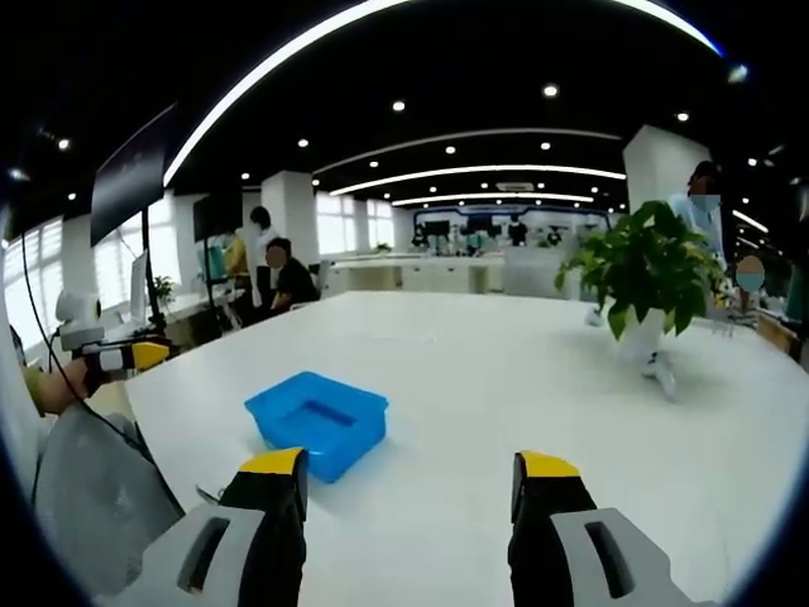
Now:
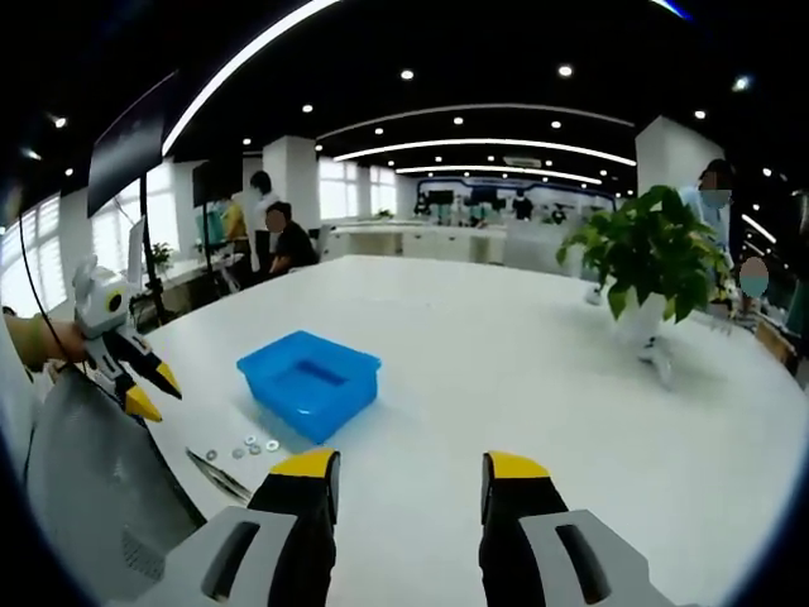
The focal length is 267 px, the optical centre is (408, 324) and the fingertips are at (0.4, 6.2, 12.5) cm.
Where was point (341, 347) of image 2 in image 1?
[348, 387]
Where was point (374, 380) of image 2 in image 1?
[383, 419]
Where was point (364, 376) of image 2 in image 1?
[372, 415]
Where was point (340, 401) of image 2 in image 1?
[350, 441]
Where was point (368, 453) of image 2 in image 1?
[380, 490]
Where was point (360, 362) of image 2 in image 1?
[368, 401]
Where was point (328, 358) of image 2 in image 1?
[335, 398]
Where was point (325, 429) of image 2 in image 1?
[336, 469]
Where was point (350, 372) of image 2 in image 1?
[358, 412]
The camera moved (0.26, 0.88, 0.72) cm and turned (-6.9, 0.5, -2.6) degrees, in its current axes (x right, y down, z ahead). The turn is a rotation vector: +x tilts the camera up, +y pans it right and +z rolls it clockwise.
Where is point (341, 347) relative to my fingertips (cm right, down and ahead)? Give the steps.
Match in image 1: (348, 387)
Lens distortion: small
Corrected for the turn = (348, 387) rotated by (6.9, -0.5, 2.6) degrees = (345, 351)
Parallax in x = 345 - 341 = 4 px, too small to triangulate
Estimated depth ≈ 34.6 cm
Right of the camera = (x - centre x) · depth / focal length = (341 - 408) · 34.6 / 267 = -8.7 cm
Down from the camera = (y - centre y) · depth / focal length = (347 - 324) · 34.6 / 267 = 3.0 cm
Offset = (right, down, depth) - fingertips = (-8.7, 3.0, 34.6) - (0.4, 6.2, 12.5) = (-9.1, -3.2, 22.1) cm
Is that point where the fingertips would close? no
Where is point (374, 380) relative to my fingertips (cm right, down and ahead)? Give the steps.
Match in image 1: (383, 419)
Lens distortion: small
Corrected for the turn = (383, 419) rotated by (6.9, -0.5, 2.6) degrees = (378, 383)
Parallax in x = 378 - 374 = 4 px, too small to triangulate
Estimated depth ≈ 30.8 cm
Right of the camera ≈ -4.0 cm
Down from the camera ≈ 6.6 cm
Offset = (right, down, depth) - fingertips = (-4.0, 6.6, 30.8) - (0.4, 6.2, 12.5) = (-4.4, 0.4, 18.3) cm
Is that point where the fingertips would close? no
